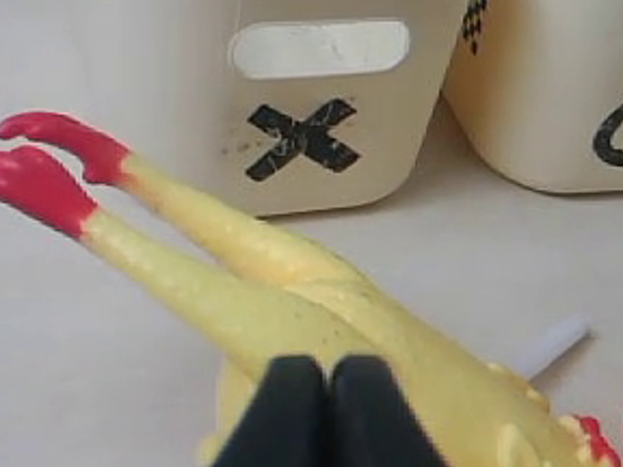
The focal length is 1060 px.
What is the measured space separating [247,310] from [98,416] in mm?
147

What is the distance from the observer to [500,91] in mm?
546

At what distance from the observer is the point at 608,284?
52.7 centimetres

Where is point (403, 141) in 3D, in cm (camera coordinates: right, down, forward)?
(4.4, -4.4, 51.1)

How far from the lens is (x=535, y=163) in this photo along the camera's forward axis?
0.56m

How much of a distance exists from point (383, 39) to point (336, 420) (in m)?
0.39

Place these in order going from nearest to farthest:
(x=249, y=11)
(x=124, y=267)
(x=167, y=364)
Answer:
(x=124, y=267) → (x=249, y=11) → (x=167, y=364)

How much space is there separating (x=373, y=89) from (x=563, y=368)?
0.494 ft

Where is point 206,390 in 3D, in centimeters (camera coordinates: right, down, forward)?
(-4.3, 6.4, 44.6)

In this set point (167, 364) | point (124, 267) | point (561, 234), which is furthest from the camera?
point (561, 234)

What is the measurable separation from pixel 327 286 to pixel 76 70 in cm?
31.1

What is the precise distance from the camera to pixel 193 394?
0.44 meters

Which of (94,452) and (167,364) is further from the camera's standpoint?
(167,364)

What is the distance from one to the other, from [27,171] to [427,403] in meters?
0.14

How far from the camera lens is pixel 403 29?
1.482 ft

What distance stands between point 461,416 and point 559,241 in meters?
0.24

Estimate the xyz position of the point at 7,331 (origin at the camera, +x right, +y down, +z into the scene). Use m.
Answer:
(-0.127, 0.041, 0.454)

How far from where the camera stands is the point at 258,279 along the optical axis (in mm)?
357

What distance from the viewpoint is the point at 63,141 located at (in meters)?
0.35

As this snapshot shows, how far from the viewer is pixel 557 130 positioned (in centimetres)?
54.2

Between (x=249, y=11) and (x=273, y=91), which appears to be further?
(x=273, y=91)

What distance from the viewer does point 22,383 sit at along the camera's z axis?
43.6 centimetres

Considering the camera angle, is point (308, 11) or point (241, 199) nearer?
point (308, 11)
